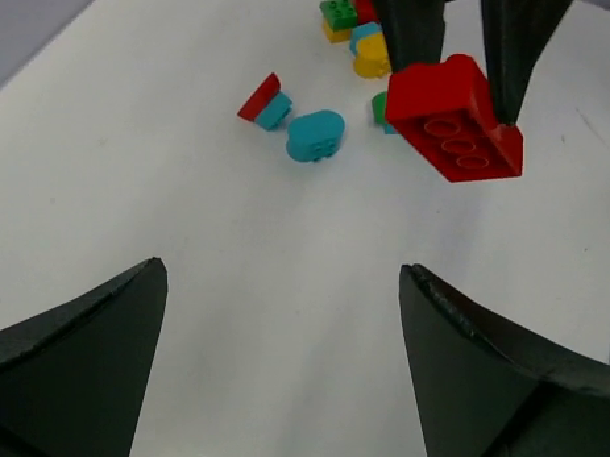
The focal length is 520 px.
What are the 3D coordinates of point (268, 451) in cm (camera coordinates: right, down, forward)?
(-3.0, 18.0, 42.2)

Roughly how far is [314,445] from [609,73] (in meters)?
0.589

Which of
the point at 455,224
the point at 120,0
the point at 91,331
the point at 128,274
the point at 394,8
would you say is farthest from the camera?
the point at 120,0

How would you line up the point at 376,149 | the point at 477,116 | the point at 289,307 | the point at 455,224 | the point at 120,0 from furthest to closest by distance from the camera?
the point at 120,0 → the point at 376,149 → the point at 455,224 → the point at 289,307 → the point at 477,116

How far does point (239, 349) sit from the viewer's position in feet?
1.503

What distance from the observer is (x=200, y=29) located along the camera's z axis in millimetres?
640

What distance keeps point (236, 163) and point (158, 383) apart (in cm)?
23.4

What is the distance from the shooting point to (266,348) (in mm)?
461

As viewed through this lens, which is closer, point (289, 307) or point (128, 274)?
point (128, 274)

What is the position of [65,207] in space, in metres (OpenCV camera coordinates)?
(-0.239, -0.021, 0.510)

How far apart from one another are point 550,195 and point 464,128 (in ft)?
1.413

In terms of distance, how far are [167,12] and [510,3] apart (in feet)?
1.869

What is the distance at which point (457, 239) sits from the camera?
526 mm

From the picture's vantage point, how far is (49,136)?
1.798 ft

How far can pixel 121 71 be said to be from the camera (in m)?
0.598

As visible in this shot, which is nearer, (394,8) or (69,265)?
(394,8)

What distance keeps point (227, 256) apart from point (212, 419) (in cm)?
14.8

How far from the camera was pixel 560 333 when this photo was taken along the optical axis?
1.600ft

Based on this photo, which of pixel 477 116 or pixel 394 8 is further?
pixel 394 8

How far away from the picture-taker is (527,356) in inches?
3.27

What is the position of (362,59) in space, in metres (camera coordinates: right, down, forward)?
(0.068, -0.198, 0.600)

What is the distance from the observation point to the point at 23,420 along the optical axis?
0.254ft

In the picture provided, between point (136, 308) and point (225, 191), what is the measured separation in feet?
1.350
